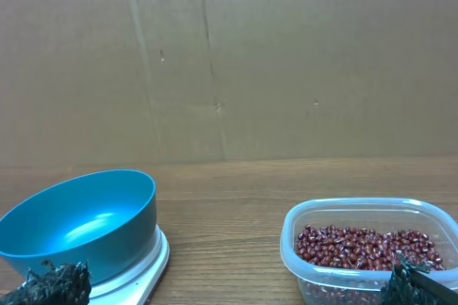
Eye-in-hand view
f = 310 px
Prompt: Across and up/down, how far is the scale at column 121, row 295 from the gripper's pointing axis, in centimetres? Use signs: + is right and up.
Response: (-12.5, -17.9)

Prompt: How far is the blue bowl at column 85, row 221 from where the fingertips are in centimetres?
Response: 37.1

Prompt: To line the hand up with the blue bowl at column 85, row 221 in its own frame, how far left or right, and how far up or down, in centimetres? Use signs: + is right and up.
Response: (-20.7, -16.0)

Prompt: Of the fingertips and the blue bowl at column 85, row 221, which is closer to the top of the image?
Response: the blue bowl at column 85, row 221

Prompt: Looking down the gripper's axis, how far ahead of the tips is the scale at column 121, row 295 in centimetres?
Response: 15.9

